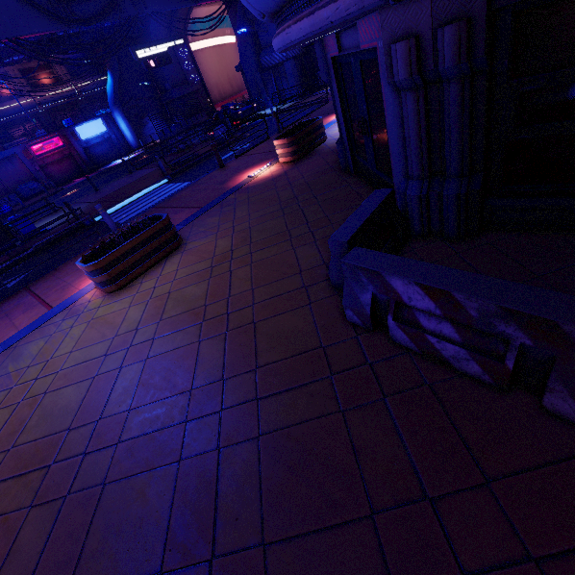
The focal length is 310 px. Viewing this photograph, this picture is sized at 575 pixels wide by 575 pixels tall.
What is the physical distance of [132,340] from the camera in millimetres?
5286

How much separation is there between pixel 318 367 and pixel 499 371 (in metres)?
1.75

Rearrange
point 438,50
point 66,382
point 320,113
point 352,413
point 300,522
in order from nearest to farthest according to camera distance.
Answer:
point 300,522 < point 352,413 < point 438,50 < point 66,382 < point 320,113

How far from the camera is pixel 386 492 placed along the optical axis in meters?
2.45

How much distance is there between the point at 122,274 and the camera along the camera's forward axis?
22.8 feet

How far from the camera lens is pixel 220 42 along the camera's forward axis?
44256 millimetres

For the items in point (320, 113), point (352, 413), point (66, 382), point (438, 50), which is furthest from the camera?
point (320, 113)

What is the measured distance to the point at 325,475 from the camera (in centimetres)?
269

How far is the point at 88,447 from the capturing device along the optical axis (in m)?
3.78

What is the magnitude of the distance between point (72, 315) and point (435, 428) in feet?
24.0

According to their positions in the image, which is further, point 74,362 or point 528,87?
point 74,362

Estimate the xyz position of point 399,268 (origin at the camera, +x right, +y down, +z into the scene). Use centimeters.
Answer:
(114, -19, 313)

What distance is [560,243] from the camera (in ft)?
12.7

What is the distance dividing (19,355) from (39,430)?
275cm

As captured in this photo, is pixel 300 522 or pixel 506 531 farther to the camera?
pixel 300 522

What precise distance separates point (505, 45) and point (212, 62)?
49887 millimetres

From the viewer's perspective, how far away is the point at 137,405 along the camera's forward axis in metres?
4.07

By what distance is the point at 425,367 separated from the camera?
3.16 metres

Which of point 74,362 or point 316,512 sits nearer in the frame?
point 316,512

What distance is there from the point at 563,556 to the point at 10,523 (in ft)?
16.2

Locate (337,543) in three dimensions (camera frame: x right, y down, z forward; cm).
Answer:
(37, 190, 231)

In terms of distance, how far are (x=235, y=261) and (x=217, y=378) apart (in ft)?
9.66

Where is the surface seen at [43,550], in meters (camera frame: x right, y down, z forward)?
(-2.32, 2.50, 2.98)
